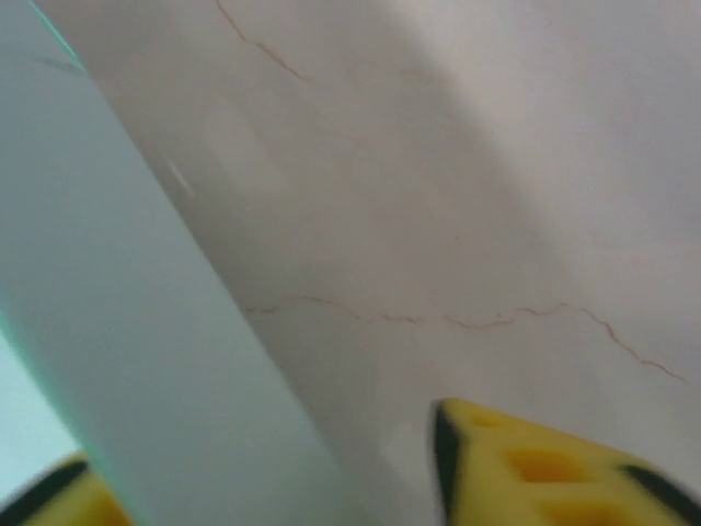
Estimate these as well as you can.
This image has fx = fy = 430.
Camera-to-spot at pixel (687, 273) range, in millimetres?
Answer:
211
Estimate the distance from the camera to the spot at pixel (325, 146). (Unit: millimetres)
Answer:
198
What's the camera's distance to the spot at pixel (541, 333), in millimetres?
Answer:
203
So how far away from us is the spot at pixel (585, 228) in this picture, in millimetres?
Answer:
207
